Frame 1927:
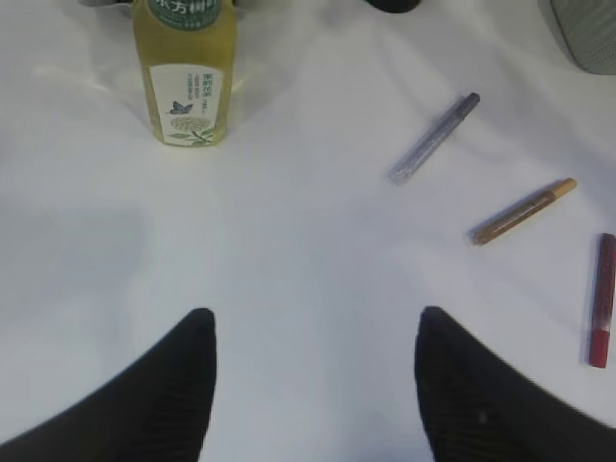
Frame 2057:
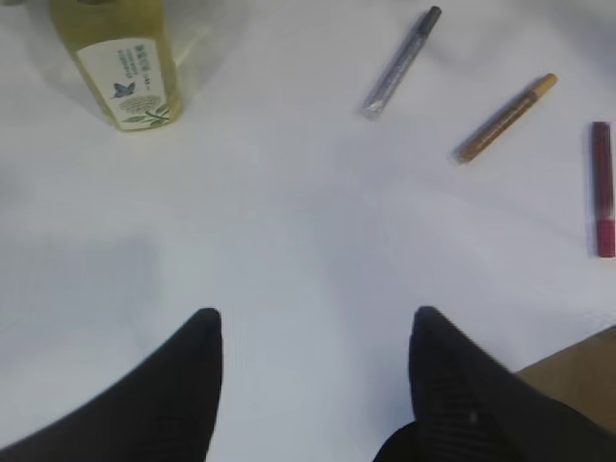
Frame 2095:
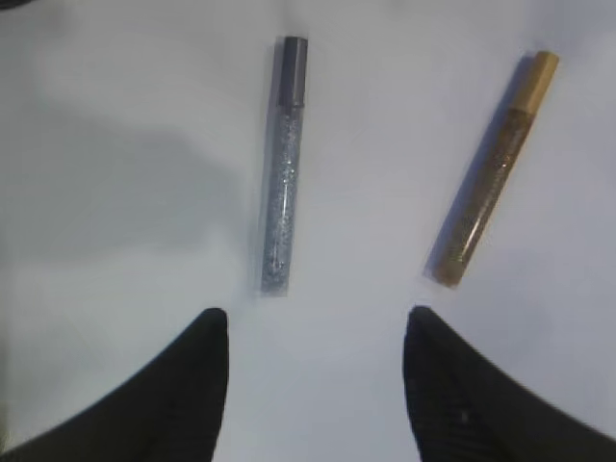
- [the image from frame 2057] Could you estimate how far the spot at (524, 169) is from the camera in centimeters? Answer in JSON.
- {"value_cm": 43.3}
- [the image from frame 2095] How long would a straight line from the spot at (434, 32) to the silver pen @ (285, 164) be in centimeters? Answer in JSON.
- {"value_cm": 9.9}
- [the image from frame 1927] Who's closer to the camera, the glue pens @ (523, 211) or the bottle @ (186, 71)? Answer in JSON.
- {"value": "bottle"}
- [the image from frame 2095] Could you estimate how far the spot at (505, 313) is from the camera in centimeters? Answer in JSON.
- {"value_cm": 26.2}
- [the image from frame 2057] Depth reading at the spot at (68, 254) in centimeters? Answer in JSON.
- {"value_cm": 35.7}
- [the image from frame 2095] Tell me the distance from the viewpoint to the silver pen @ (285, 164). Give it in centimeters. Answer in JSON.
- {"value_cm": 23.3}
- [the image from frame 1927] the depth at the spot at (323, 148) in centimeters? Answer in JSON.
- {"value_cm": 42.9}
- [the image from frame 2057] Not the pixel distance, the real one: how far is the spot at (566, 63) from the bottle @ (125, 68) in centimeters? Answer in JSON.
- {"value_cm": 40.7}
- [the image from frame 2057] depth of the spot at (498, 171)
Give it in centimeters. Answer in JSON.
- {"value_cm": 42.8}
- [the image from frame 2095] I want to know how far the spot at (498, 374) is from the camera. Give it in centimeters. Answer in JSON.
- {"value_cm": 8.6}
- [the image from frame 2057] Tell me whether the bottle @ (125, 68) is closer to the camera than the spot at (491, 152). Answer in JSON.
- {"value": true}
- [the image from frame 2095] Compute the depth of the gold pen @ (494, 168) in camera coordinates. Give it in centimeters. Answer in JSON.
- {"value_cm": 24.1}
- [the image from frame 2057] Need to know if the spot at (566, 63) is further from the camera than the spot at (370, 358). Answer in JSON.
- {"value": true}
